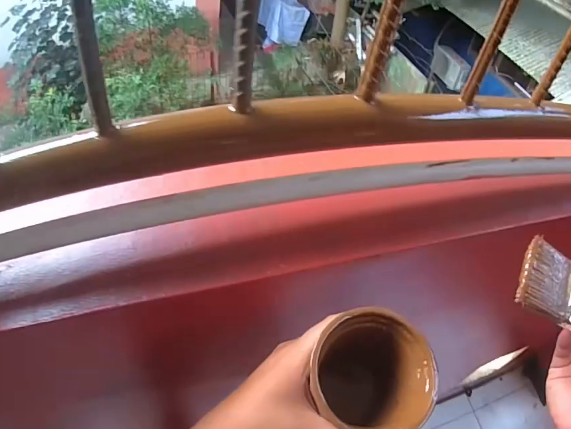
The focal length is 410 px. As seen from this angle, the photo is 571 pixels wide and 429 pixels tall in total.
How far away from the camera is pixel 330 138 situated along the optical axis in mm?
299

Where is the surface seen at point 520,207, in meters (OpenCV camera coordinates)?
(0.250, -0.013, 0.389)

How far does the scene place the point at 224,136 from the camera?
0.281m

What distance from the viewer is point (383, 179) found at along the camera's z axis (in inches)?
13.37

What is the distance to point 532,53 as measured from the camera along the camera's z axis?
4916 millimetres

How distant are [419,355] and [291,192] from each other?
0.523 ft

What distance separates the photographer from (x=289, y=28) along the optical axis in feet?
22.180

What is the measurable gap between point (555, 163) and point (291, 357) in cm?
37.0

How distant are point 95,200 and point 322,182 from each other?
0.188m

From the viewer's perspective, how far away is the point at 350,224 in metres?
0.346

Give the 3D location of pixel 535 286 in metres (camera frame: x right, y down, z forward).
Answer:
(0.168, 0.045, 0.236)

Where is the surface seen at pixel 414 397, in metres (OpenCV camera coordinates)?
(0.087, 0.125, 0.250)

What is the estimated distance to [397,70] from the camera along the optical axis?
689.0 cm

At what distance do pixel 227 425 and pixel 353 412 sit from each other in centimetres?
10.4

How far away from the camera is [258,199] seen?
0.324 meters

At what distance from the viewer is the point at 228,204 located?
1.054 ft
